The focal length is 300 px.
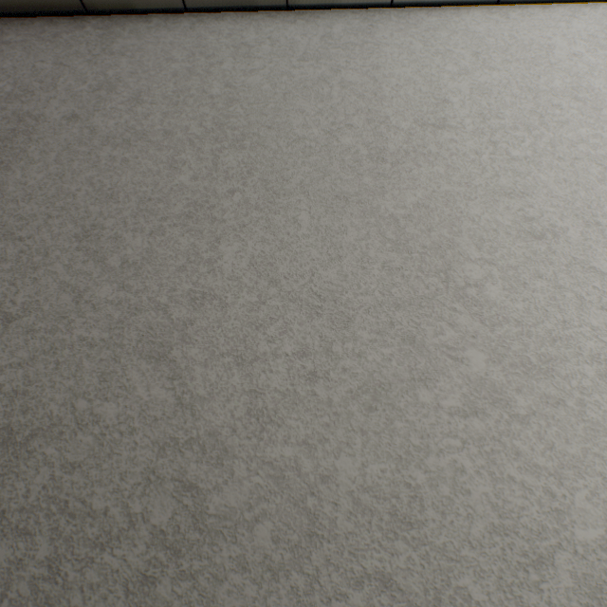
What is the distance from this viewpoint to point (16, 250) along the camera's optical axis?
3.39 feet

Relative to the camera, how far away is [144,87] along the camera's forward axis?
51.9 inches

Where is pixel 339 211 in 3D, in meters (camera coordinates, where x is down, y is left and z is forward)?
(-0.32, -0.12, 1.05)

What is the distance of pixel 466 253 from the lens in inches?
38.4

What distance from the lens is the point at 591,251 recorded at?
964 mm

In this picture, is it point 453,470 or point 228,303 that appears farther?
point 228,303

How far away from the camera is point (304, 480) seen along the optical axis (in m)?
0.76

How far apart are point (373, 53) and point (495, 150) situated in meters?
0.71

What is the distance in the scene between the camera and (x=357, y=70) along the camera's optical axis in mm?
1315

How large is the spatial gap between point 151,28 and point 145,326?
153cm

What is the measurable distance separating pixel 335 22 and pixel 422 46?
0.44m

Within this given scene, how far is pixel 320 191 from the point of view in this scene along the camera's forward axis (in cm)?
108

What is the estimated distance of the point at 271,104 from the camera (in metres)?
1.25

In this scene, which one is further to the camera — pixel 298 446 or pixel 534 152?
pixel 534 152

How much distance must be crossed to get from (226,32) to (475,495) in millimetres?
2048

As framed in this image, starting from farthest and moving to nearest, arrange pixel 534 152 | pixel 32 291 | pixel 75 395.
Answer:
pixel 534 152 > pixel 32 291 > pixel 75 395

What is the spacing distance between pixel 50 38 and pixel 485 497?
8.30 ft

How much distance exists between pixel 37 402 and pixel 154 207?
696 mm

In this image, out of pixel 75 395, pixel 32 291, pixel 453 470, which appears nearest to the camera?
pixel 453 470

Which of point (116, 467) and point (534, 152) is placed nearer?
point (116, 467)

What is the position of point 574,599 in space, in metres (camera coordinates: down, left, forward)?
(0.64, -0.59, 0.66)

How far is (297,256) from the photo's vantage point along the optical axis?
3.25ft

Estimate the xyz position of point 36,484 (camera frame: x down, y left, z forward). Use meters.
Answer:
(0.46, 0.68, 0.77)
